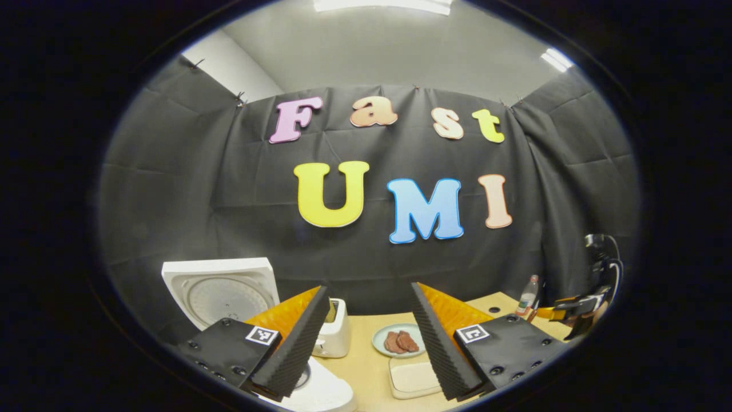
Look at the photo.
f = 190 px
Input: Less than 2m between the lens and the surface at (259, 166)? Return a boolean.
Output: true
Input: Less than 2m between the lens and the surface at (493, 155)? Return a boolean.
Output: true
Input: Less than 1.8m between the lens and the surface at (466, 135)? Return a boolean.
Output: true
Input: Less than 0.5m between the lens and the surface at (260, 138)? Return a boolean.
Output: false
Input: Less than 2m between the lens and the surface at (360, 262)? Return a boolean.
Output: true
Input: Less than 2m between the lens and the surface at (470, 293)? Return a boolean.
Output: true
